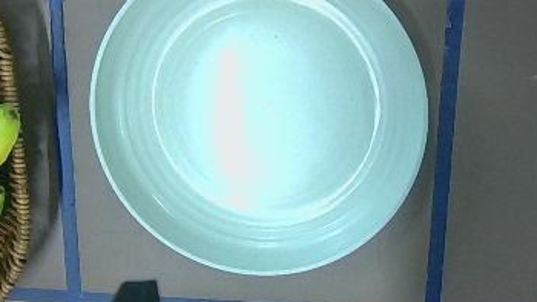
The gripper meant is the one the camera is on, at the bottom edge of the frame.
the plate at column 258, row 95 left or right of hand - Left
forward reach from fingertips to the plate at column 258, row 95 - 28cm
